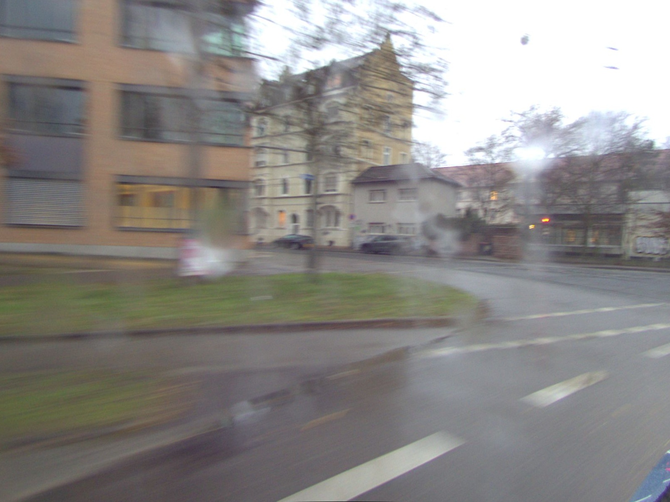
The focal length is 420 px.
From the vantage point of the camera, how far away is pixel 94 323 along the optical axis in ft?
19.8

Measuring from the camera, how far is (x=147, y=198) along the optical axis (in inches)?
862

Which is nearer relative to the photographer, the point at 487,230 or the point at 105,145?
the point at 105,145

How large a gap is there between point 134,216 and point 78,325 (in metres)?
12.3

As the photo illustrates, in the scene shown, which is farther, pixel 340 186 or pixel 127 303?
pixel 340 186

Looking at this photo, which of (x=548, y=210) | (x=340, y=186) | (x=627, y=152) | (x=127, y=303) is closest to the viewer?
(x=127, y=303)

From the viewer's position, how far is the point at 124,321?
6.30 metres

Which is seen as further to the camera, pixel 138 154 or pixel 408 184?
pixel 408 184

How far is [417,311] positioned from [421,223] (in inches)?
1174

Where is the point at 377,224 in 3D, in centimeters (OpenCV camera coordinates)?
(416, -245, 4034)

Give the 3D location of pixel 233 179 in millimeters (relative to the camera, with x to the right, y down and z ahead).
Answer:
(-4173, -2830, 17162)

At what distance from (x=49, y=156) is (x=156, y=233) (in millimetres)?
4996

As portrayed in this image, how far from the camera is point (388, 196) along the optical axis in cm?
3881

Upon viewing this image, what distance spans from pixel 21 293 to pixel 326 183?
36.2 meters

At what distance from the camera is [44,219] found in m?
16.7

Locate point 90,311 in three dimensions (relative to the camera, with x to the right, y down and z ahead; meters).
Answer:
(-3.96, 0.94, 6.87)

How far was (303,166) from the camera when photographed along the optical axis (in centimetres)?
4587

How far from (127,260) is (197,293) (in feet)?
26.8

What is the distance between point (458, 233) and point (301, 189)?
1911 centimetres

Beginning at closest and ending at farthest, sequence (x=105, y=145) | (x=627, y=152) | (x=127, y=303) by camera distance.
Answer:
(x=127, y=303), (x=105, y=145), (x=627, y=152)

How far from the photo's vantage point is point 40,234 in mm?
16641

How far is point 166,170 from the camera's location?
17.0 m

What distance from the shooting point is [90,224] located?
1679 centimetres
